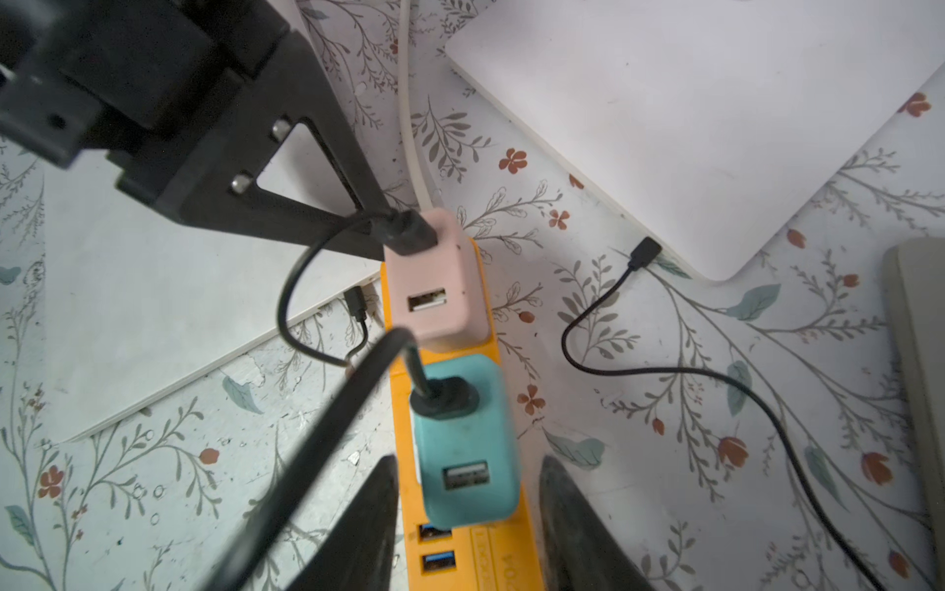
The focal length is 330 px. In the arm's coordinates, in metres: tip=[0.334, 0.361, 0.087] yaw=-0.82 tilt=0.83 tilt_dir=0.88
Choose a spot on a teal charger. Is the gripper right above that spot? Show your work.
Teal charger: pixel (460, 444)
Spot straight below the gripper: (470, 478)
Gap right in the picture: about -0.002 m
Gap up in the picture: about 0.008 m
Picture right, in the arm's axes = (cos(yaw), sin(yaw)) = (cos(-0.82), sin(-0.82)) = (0.682, -0.731)
Picture up, in the arm's axes = (-sin(yaw), cos(yaw)) = (0.731, 0.682)
Move = gap right * picture right + gap up * picture up = -0.002 * (0.682, -0.731) + 0.008 * (0.731, 0.682) = (0.004, 0.007) m
Target = tip + move = (0.334, 0.361) + (0.004, 0.007) = (0.338, 0.368) m
Length of the move = sqrt(0.004^2 + 0.007^2) = 0.008 m
Lined up (within 0.02 m)? 0.008 < 0.02, so yes
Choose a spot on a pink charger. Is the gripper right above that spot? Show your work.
Pink charger: pixel (434, 286)
Spot straight below the gripper: (470, 478)
Gap right in the picture: about -0.010 m
Gap up in the picture: about 0.051 m
Picture right, in the arm's axes = (cos(yaw), sin(yaw)) = (cos(-0.82), sin(-0.82)) = (0.682, -0.731)
Picture up, in the arm's axes = (-sin(yaw), cos(yaw)) = (0.731, 0.682)
Move = gap right * picture right + gap up * picture up = -0.010 * (0.682, -0.731) + 0.051 * (0.731, 0.682) = (0.030, 0.042) m
Target = tip + move = (0.334, 0.361) + (0.030, 0.042) = (0.364, 0.403) m
Length of the move = sqrt(0.030^2 + 0.042^2) = 0.052 m
Lined up (within 0.02 m)? 0.052 >= 0.02, so no
